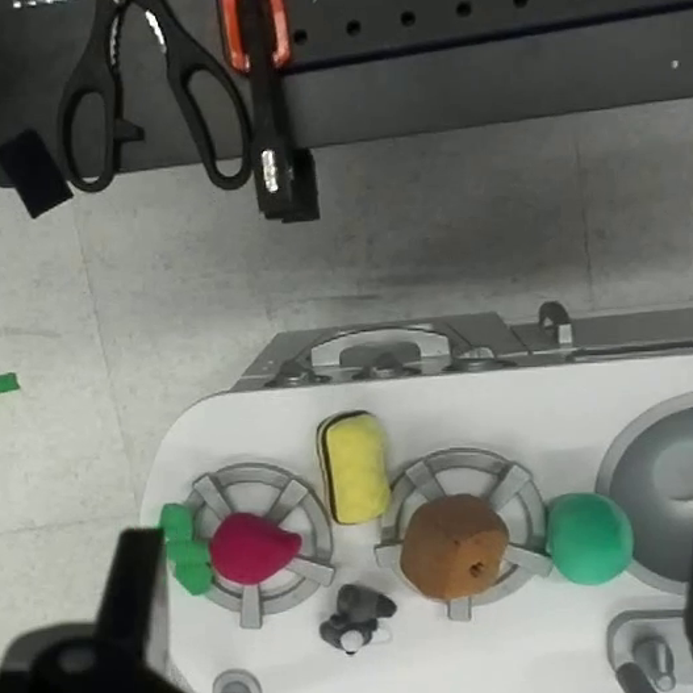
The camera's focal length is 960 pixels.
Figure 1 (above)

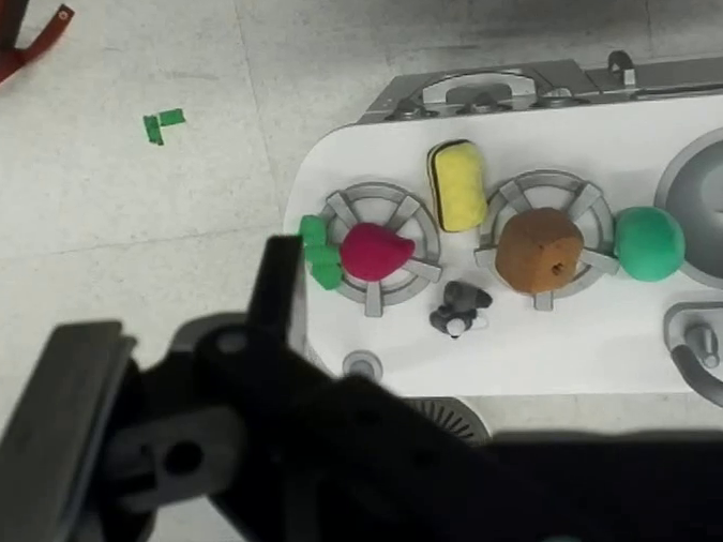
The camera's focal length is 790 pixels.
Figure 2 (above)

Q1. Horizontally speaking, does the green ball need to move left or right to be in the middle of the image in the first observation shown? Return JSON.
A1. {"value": "left"}

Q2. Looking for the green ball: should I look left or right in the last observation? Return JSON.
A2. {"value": "right"}

